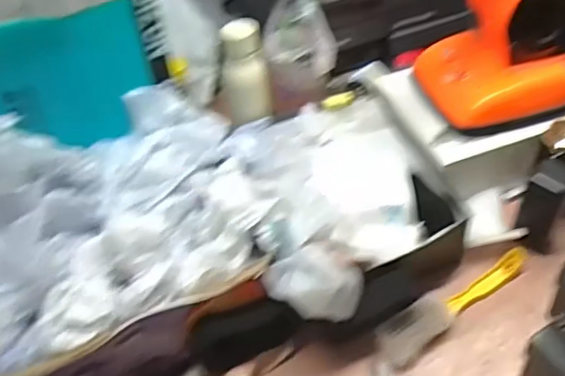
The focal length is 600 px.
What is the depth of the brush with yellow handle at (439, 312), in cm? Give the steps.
Edge pixels: (374, 365), (517, 246)
Actual size ~ 23.9 cm
Size in the image = sqrt((517 - 374)**2 + (365 - 246)**2) = 186 px
Distance = focal length * actual size / size in the image = 600 * 23.9 / 186 = 77.1 cm
